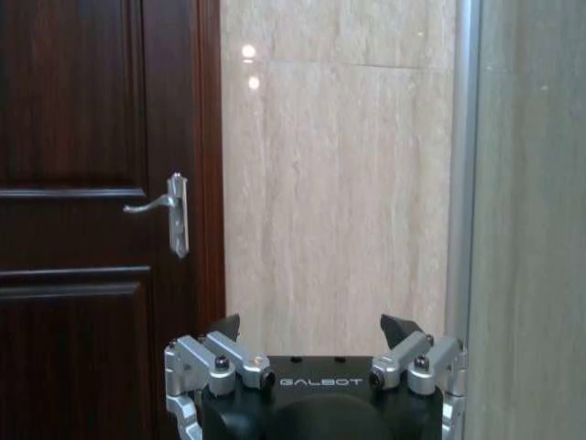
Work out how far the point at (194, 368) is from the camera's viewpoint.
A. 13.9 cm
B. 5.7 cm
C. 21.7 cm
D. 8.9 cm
A
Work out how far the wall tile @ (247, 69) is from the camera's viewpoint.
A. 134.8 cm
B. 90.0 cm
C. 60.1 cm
C
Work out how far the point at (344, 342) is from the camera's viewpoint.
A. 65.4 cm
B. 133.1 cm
A
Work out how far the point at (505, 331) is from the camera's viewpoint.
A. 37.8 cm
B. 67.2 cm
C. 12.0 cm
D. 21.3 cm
B
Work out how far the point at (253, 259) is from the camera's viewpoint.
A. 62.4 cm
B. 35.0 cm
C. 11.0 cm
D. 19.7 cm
A
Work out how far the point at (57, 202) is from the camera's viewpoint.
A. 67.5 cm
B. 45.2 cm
A
